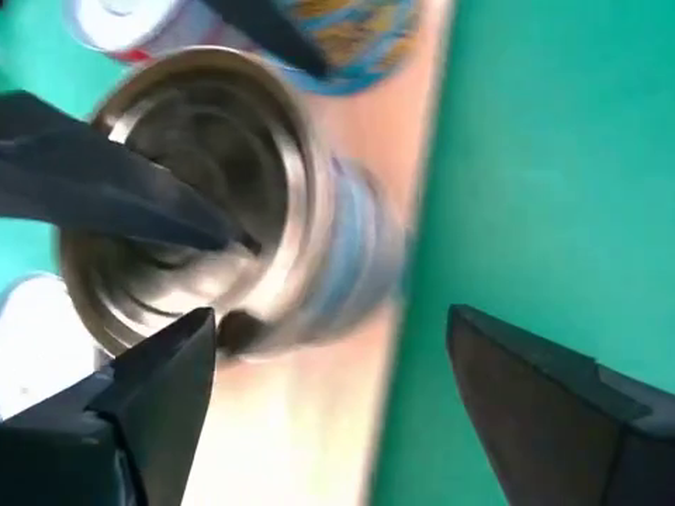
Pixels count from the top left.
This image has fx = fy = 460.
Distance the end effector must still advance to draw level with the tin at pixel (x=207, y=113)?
3.2 centimeters
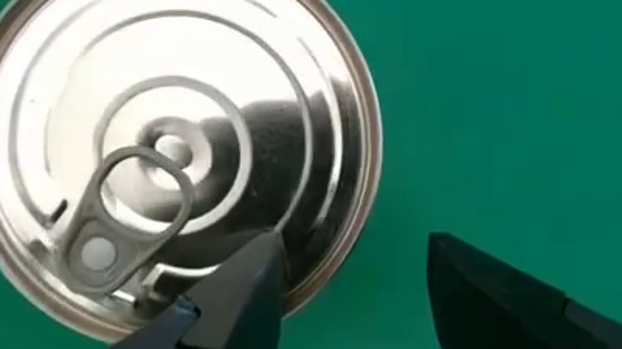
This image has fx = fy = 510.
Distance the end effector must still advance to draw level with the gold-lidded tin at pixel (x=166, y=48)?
3.4 centimeters
